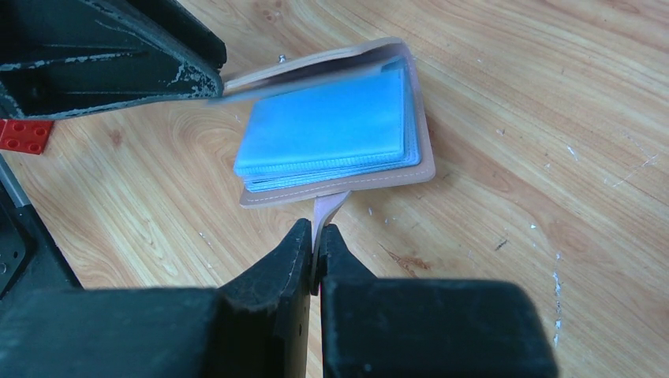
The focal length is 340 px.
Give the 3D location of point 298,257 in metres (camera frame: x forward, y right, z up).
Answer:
(0.102, -0.010, -0.021)

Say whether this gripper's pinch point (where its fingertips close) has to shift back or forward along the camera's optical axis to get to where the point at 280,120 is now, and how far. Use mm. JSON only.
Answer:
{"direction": "forward", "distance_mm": 27}

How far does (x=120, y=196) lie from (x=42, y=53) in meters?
0.171

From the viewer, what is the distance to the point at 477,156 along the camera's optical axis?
17.7 centimetres

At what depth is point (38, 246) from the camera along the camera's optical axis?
0.312 metres

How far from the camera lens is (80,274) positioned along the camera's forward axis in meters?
0.287

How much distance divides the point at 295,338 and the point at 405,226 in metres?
0.123

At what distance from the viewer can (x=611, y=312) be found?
0.149 meters

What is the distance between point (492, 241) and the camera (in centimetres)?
17.0

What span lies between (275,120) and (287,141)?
0.59 inches

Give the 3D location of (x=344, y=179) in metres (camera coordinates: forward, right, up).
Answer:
(0.166, 0.007, 0.004)

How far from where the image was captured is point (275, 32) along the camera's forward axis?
23.4 cm

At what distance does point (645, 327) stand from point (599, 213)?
5.1cm

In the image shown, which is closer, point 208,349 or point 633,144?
point 208,349

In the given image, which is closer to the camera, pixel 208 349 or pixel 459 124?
pixel 208 349

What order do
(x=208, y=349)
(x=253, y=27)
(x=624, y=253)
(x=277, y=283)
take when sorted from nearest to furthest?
(x=208, y=349), (x=277, y=283), (x=624, y=253), (x=253, y=27)

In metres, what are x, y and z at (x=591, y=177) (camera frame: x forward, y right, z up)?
(0.157, 0.122, 0.004)

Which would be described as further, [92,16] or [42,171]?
[42,171]

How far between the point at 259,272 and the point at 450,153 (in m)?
0.131

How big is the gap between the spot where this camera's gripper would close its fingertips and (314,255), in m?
0.035

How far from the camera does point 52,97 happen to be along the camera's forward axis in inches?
5.57

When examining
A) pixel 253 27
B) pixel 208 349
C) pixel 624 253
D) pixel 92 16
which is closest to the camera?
pixel 208 349

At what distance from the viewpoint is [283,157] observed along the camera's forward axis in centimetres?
16.8

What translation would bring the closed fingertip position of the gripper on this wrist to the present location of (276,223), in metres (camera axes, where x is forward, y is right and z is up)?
(0.069, -0.029, -0.005)

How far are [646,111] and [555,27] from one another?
5.8 centimetres

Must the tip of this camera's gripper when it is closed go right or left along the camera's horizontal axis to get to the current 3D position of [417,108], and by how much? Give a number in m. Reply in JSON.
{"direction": "right", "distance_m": 0.051}

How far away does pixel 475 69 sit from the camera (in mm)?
181
